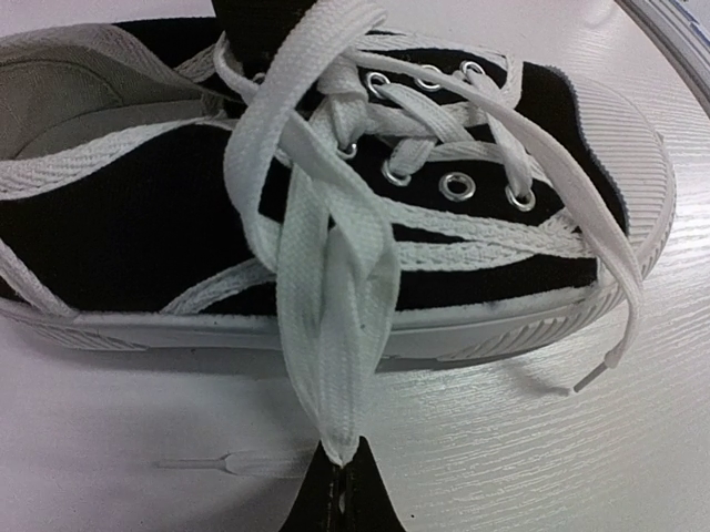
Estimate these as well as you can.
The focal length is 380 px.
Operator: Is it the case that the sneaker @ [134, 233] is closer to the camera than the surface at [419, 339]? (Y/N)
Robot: Y
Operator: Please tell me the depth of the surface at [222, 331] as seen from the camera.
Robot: Estimated at 7.4 cm.
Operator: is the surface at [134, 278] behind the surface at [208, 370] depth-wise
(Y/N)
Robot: N
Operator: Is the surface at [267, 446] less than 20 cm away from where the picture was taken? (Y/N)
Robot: Y
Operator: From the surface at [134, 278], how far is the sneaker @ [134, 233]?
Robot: Approximately 0.9 cm.
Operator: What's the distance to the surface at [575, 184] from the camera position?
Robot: The camera is 7.3 cm from the surface at [575, 184].
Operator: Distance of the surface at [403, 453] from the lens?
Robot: About 9.9 cm from the camera.
